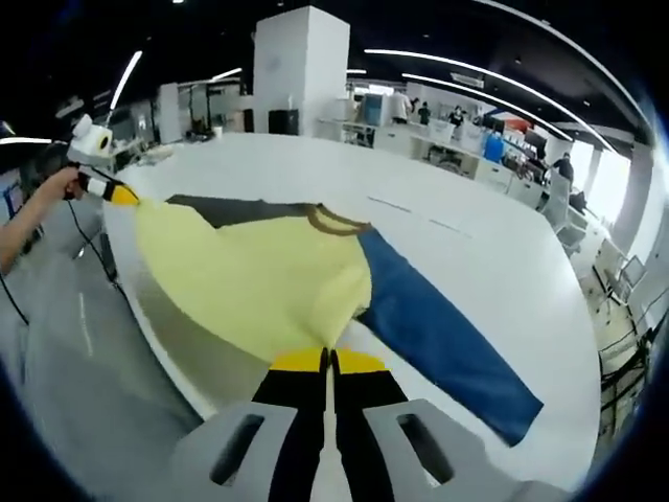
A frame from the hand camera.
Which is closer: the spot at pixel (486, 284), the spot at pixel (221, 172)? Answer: the spot at pixel (486, 284)
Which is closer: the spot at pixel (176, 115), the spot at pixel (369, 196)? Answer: the spot at pixel (369, 196)
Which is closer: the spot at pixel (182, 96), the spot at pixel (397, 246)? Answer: the spot at pixel (397, 246)
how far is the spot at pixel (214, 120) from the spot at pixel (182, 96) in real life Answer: 133.3 cm
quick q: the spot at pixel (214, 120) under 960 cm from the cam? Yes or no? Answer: yes
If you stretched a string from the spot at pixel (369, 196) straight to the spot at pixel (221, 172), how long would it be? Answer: 54.9 cm
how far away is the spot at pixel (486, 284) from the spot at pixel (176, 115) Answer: 697.4 cm
